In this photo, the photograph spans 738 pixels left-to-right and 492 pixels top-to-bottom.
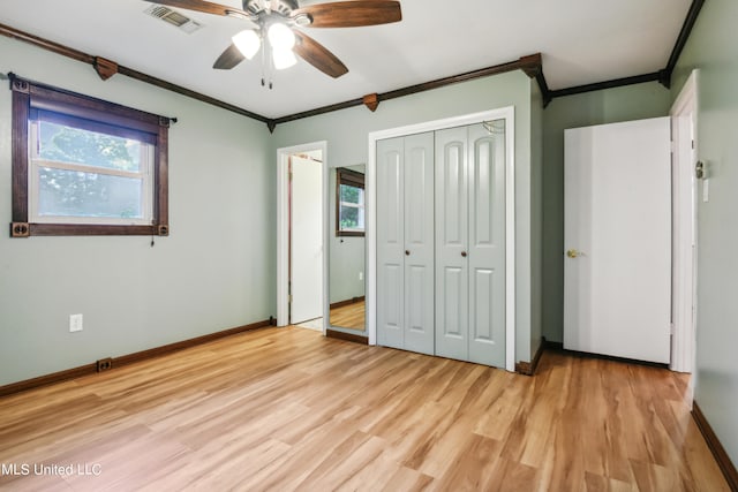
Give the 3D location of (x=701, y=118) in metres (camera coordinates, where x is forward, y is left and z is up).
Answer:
(2.10, -1.96, 0.76)

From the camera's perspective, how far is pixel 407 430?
202 centimetres

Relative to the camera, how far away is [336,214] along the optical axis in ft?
12.7

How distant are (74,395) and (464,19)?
3.62 m

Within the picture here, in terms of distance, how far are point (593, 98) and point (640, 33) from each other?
36.3 inches

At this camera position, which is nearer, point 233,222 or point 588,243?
point 588,243

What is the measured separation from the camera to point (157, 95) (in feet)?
10.6

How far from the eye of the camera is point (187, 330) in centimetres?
350

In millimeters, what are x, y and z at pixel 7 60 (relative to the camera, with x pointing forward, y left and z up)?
(2404, 2444, 1255)

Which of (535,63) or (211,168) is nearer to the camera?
(535,63)

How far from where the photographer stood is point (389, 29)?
7.87ft

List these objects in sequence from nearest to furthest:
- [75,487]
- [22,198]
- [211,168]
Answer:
1. [75,487]
2. [22,198]
3. [211,168]

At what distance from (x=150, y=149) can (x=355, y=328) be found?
8.49 ft

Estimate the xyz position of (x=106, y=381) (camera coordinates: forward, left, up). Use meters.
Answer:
(2.67, 1.97, -1.02)

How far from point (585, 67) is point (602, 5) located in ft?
2.94

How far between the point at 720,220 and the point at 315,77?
9.68ft

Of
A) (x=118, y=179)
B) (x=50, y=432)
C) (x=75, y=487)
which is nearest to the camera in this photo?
(x=75, y=487)

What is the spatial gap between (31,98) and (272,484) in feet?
9.90

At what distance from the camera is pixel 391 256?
3492 mm

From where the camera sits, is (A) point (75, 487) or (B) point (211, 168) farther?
(B) point (211, 168)

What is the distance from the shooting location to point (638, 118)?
3.17 meters

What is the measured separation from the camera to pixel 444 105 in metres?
3.18

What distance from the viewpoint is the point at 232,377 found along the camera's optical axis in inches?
110
